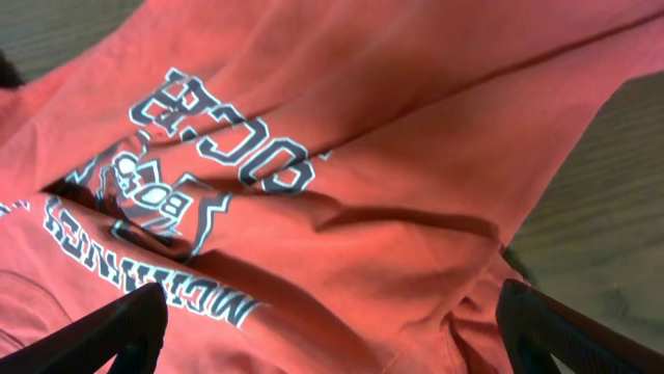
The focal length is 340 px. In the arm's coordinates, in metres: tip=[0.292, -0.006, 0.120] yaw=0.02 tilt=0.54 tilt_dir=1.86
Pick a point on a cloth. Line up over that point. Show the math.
Cloth: at (286, 156)
Going straight down, the gripper lands at: (360, 256)
Offset right in the image ≈ -0.050 m
Offset up in the image ≈ 0.066 m
Image right, in the arm's axes = (cos(yaw), sin(yaw)) = (cos(0.02), sin(0.02)) = (1.000, 0.020)
Image up, in the arm's axes = (-sin(yaw), cos(yaw)) = (-0.020, 1.000)
Move = offset right × image right + offset up × image up = -0.050 × (1.000, 0.020) + 0.066 × (-0.020, 1.000) = (-0.051, 0.065) m
New position = tip + move = (0.292, -0.006) + (-0.051, 0.065) = (0.241, 0.059) m
Distance to move = √((-0.051)² + 0.065²) = 0.083 m
Lined up before the move (within 0.02 m)? 0.083 ≥ 0.02, so no
